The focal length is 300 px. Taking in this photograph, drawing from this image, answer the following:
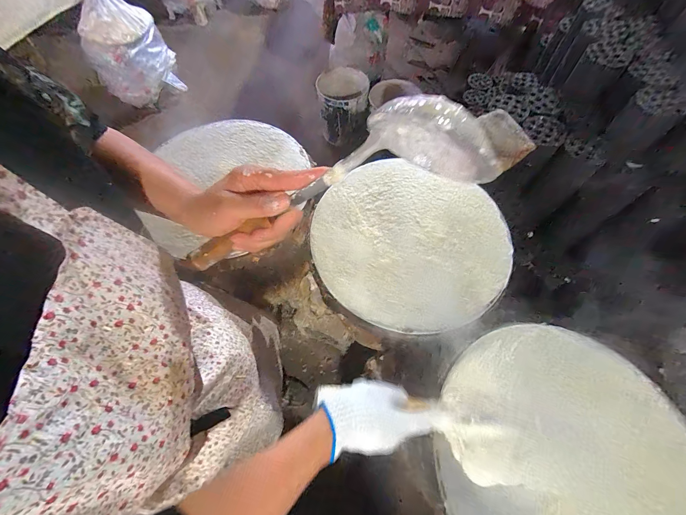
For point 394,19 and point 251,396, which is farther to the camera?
point 394,19

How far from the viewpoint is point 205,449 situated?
0.428 meters

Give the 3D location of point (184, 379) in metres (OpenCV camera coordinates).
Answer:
(-0.145, 0.111, 0.271)

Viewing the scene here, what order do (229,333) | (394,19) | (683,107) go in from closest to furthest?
(229,333) → (683,107) → (394,19)

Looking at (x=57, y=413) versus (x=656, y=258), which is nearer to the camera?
(x=57, y=413)

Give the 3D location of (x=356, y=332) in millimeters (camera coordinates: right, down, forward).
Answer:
(37, 205, 812)

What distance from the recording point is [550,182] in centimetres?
81.0

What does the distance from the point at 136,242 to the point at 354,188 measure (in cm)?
45.1

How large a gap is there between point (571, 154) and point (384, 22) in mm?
1514

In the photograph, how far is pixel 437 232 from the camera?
23.37 inches

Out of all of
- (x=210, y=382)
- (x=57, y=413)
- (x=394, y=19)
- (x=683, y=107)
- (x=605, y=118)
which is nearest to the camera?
(x=57, y=413)

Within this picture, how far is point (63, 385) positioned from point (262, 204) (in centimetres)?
18.8

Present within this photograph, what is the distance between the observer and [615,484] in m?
0.415

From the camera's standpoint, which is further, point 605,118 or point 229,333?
point 605,118

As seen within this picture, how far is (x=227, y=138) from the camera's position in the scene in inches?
29.30

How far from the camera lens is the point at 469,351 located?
502 mm

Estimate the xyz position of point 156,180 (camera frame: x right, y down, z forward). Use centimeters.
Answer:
(-21.1, -8.7, 33.6)

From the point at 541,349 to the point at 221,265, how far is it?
602 mm

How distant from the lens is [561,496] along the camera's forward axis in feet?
1.325

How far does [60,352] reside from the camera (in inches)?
7.69

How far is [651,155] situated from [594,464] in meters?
0.644

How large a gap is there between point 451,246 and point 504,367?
0.228 metres

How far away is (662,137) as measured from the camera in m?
0.632
